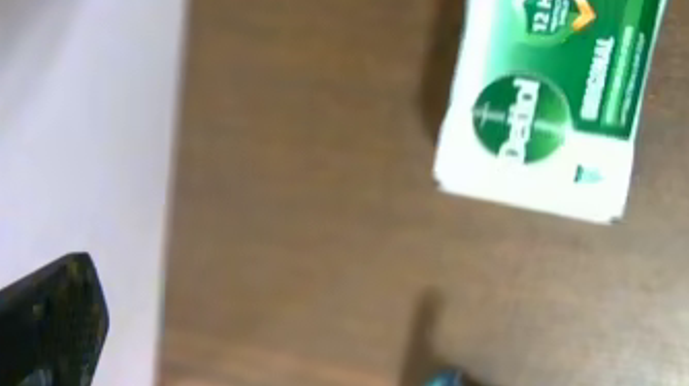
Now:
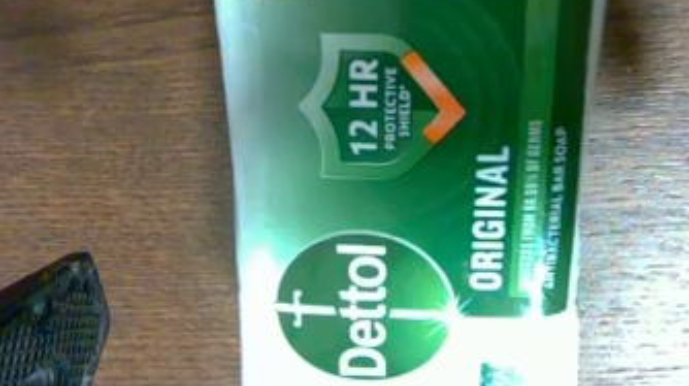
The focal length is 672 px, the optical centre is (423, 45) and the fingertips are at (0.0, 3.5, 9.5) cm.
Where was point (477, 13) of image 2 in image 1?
out of view
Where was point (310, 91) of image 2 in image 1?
out of view
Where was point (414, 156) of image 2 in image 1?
[564, 36]
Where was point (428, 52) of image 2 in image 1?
out of view
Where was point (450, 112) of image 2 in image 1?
[587, 15]
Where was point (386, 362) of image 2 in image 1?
[525, 154]
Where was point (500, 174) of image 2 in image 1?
[606, 52]
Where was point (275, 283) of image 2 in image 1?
[475, 96]
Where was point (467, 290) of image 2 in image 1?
[578, 116]
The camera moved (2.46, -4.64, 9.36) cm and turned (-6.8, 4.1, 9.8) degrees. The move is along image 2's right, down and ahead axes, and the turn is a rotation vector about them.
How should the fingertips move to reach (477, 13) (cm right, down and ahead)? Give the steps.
In image 1: out of view, so can't triangulate
Estimated depth ~ 9.1 cm
Right of the camera = (x - centre x) * depth / focal length = (477 - 423) * 9.1 / 672 = 0.7 cm
Down from the camera = (y - centre y) * depth / focal length = (13 - 45) * 9.1 / 672 = -0.4 cm
Offset = (right, down, depth) - fingertips = (0.7, -0.4, 9.1) - (0.0, 3.5, 9.5) = (0.7, -3.9, -0.4) cm
Between the fingers? no
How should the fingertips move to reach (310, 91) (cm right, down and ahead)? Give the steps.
In image 1: out of view, so can't triangulate
Estimated depth ~ 9.4 cm
Right of the camera = (x - centre x) * depth / focal length = (310 - 423) * 9.4 / 672 = -1.6 cm
Down from the camera = (y - centre y) * depth / focal length = (91 - 45) * 9.4 / 672 = 0.6 cm
Offset = (right, down, depth) - fingertips = (-1.6, 0.6, 9.4) - (0.0, 3.5, 9.5) = (-1.6, -2.9, -0.1) cm
Between the fingers? no
